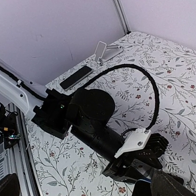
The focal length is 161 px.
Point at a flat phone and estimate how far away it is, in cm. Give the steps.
Location: (78, 77)
Endpoints: (62, 88), (90, 67)
Span in pixels = √((90 - 62)² + (88 - 67)²) = 35 px
Real span ≈ 15.0 cm
Depth = focal length × real span / span in pixels = 161 × 15.0 / 35 = 69.0 cm
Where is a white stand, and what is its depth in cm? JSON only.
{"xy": [103, 52], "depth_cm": 65.3}
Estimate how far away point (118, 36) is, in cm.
86.2
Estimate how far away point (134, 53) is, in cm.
63.8
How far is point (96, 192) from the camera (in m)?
0.326
